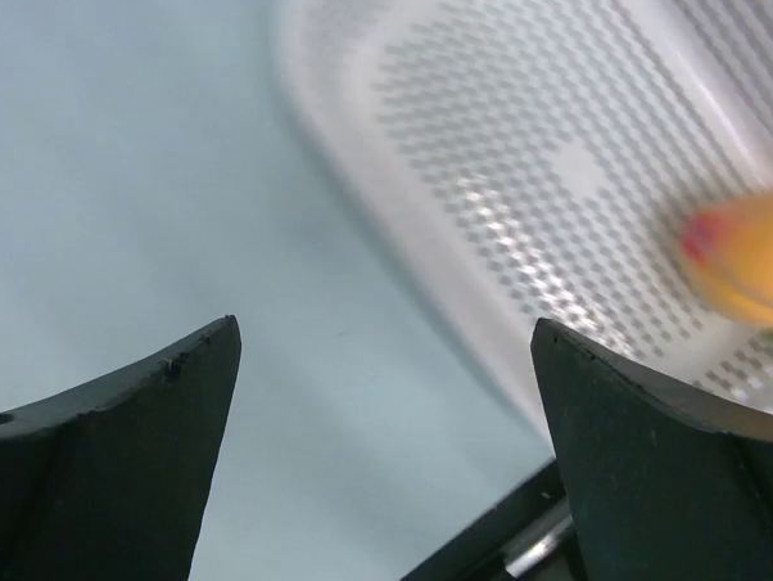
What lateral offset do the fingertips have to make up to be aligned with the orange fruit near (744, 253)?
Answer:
Maybe 20.1 cm to the right.
